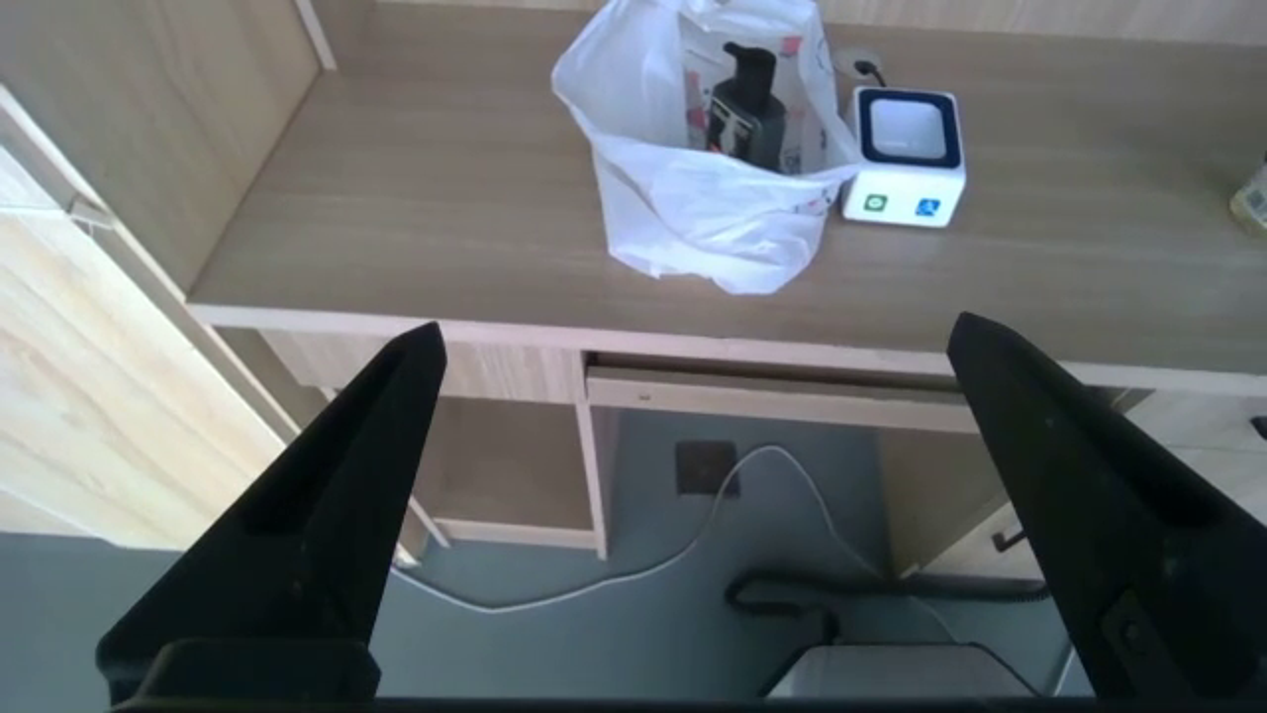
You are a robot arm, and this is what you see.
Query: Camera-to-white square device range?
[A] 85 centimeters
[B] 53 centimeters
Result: [B]
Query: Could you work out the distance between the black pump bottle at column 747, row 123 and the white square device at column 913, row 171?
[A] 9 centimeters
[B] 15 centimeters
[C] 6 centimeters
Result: [B]
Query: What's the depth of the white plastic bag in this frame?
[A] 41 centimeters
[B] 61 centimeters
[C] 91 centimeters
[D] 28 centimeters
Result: [B]
